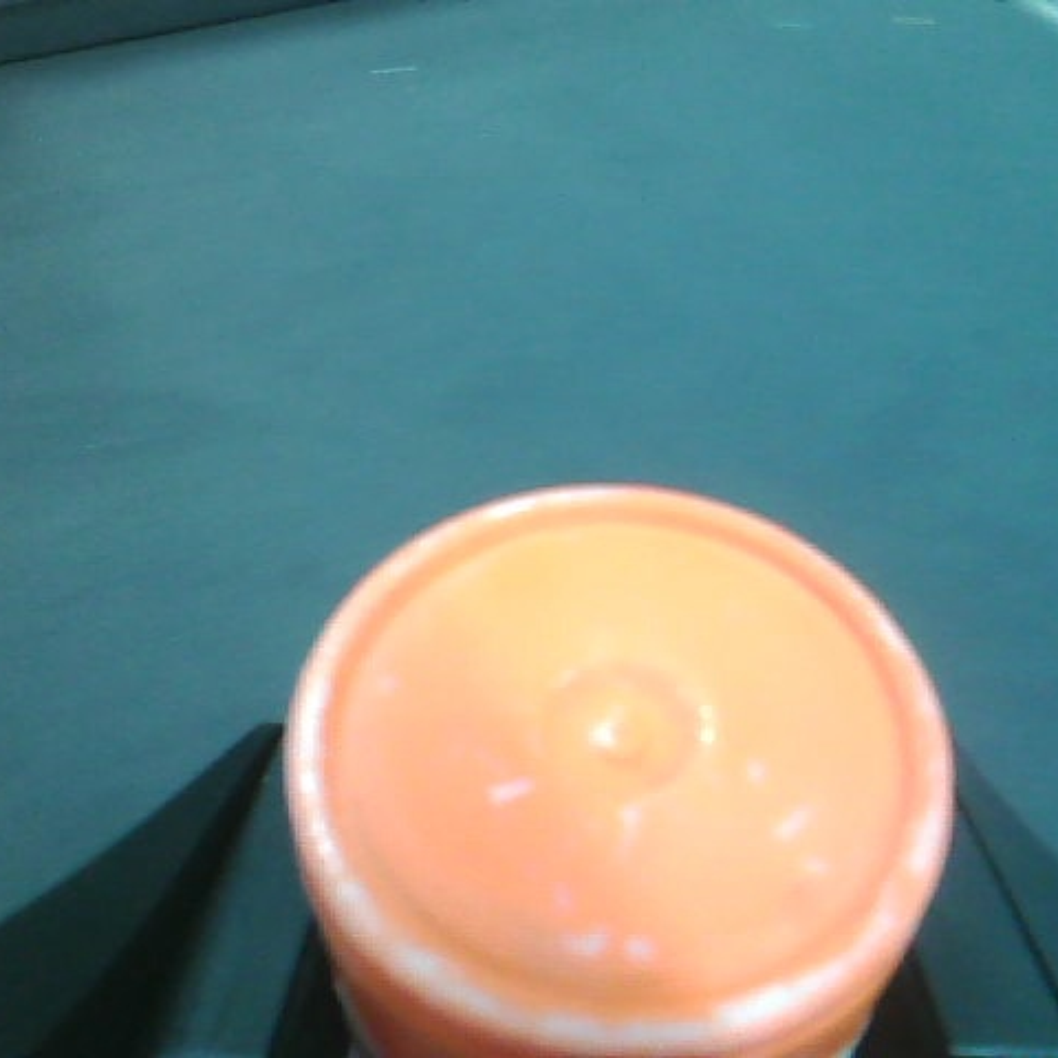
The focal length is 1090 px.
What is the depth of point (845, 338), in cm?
61.2
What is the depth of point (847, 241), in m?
0.674
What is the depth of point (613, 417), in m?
0.565
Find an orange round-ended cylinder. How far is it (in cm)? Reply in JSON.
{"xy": [622, 770], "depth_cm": 7.9}
